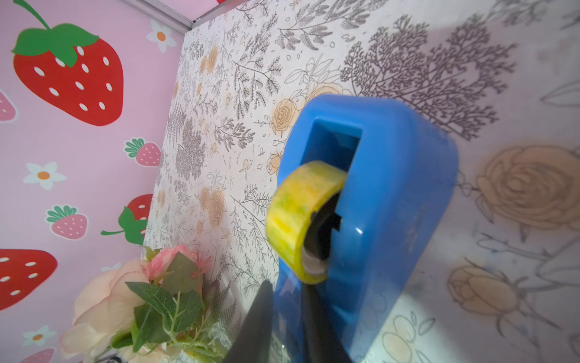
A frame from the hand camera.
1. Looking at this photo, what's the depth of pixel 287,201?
7 cm
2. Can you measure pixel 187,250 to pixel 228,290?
10 cm
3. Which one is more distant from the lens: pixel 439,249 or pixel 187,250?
pixel 187,250
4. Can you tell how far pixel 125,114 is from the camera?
51 cm
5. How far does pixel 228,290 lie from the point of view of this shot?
21 cm
